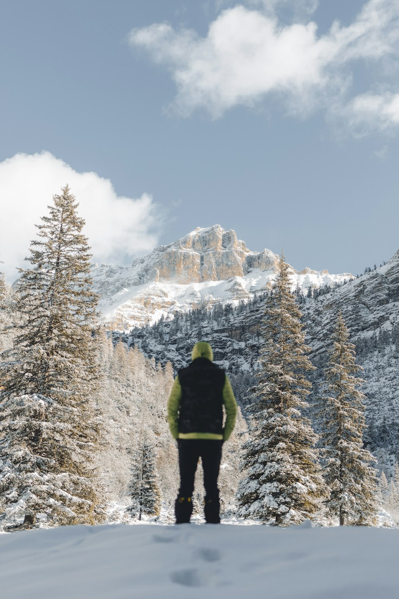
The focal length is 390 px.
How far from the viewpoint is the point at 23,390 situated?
1220 cm

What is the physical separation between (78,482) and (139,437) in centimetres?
3031

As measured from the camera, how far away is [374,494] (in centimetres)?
1855

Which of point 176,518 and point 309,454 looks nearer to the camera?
point 176,518

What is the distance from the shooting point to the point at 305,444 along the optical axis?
14.8m

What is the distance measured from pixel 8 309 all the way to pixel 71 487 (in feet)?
37.6

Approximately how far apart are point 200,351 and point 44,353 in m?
8.58

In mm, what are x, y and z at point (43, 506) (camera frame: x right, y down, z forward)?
(-4294, 5690, 10648)

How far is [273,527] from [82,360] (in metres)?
11.1

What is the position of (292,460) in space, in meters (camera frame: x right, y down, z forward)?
(3.32, 5.76, 13.83)

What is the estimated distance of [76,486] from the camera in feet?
38.8

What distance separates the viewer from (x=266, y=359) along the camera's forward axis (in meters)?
16.0

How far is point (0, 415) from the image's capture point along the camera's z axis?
11.9 m

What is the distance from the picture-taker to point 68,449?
12.0 metres

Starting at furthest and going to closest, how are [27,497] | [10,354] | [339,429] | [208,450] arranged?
[339,429] > [10,354] > [27,497] > [208,450]

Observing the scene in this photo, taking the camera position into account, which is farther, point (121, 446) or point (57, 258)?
point (121, 446)

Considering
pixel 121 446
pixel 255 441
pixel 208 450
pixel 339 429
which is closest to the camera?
pixel 208 450

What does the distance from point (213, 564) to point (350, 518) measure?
706 inches

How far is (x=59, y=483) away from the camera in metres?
11.0

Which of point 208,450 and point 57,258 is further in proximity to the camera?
point 57,258

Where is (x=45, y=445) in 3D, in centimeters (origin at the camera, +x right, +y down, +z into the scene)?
(-463, 439, 1164)

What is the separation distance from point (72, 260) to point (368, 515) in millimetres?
16916

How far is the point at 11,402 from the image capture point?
1137cm
